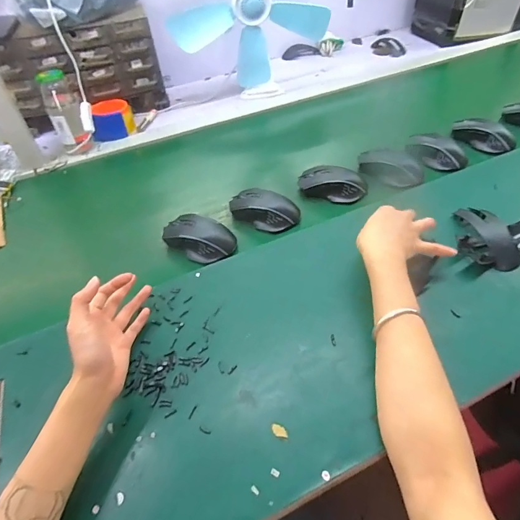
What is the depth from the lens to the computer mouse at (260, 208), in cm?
62.5
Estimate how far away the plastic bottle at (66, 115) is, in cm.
78.3
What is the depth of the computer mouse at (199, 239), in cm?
58.3
